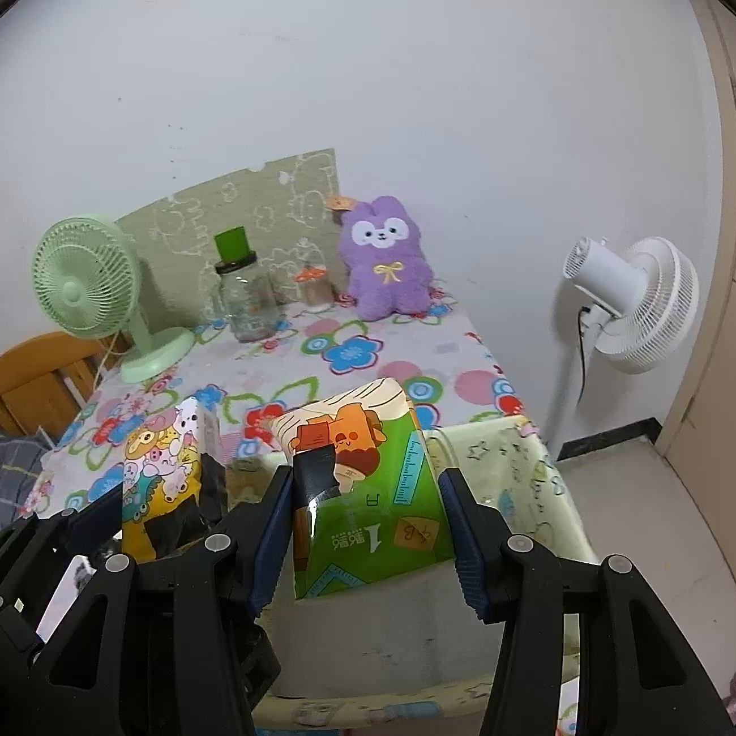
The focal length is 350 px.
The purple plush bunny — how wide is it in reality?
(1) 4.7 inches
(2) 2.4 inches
(1)
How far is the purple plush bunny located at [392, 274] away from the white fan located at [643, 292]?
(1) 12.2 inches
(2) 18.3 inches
(2)
